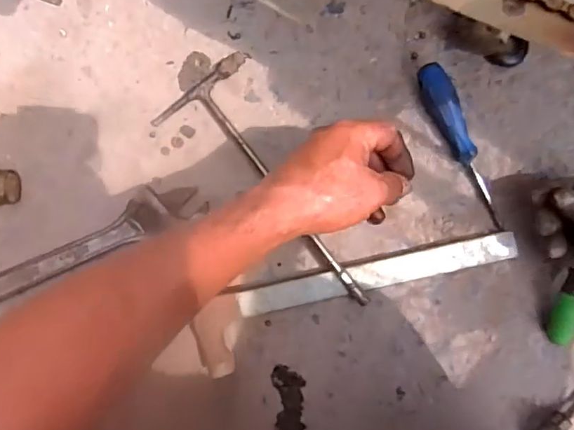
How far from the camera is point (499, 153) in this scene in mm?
527

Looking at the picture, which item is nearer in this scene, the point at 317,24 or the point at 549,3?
the point at 549,3

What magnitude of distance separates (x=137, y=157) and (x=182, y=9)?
0.538ft

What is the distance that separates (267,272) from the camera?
20.64 inches

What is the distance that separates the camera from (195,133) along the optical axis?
513mm

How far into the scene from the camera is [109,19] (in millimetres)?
505

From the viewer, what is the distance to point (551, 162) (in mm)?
531

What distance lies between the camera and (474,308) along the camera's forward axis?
0.536 meters

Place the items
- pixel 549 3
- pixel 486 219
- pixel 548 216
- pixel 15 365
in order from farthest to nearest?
pixel 486 219 → pixel 548 216 → pixel 549 3 → pixel 15 365

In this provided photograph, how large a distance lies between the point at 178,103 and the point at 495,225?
35.0 cm

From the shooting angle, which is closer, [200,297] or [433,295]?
[200,297]

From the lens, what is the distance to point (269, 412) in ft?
1.751

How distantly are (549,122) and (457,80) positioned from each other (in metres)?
0.103

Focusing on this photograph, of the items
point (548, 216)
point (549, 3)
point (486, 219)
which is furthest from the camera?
point (486, 219)

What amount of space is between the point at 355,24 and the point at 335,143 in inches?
8.88

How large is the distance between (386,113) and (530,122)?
0.483ft

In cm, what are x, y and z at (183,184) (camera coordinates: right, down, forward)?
(-11.1, -3.3, 51.6)

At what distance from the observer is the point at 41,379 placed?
227 millimetres

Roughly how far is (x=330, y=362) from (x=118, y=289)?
1.070 ft

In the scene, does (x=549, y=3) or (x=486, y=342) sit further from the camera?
(x=486, y=342)

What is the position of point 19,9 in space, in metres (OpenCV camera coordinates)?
(-0.287, -0.221, 0.503)

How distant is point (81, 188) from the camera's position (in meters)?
0.511

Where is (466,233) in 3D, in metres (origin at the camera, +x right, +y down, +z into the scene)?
(0.182, 0.018, 0.529)
